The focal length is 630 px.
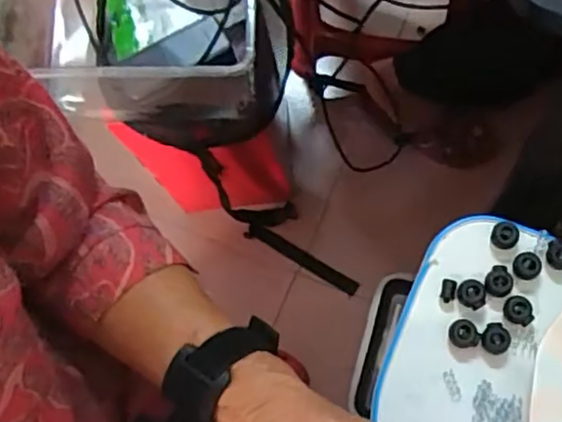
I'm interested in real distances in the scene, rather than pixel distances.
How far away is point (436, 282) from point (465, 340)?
4.2cm

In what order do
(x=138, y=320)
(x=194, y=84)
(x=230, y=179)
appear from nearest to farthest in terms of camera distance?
(x=138, y=320) < (x=194, y=84) < (x=230, y=179)

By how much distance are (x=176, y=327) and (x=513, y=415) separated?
0.679 ft

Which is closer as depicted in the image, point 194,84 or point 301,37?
point 194,84

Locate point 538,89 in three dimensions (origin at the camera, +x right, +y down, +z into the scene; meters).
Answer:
(0.397, -0.186, 0.947)

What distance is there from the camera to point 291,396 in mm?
303

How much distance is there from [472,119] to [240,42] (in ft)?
1.395

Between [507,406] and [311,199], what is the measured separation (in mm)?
808

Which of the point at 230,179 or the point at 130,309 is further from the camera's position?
the point at 230,179

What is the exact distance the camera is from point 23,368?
30.2cm

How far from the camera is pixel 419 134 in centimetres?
108.9

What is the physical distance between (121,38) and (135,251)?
1.795ft

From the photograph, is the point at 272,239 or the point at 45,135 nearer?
the point at 45,135

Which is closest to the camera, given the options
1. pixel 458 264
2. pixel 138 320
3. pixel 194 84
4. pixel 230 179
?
pixel 138 320

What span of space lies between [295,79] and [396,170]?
248 mm

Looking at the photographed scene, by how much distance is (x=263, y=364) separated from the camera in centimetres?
32.1

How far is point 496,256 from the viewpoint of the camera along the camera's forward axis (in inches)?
15.33

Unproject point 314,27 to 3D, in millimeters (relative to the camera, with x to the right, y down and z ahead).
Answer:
(61, -302, 1088)

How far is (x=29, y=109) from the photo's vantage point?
1.143 ft

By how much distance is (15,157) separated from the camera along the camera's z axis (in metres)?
0.339

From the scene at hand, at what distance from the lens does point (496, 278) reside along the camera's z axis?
1.231 feet

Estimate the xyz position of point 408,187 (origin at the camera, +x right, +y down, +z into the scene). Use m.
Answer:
(0.231, -0.042, 1.116)

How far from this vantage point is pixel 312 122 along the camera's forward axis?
118.8 cm
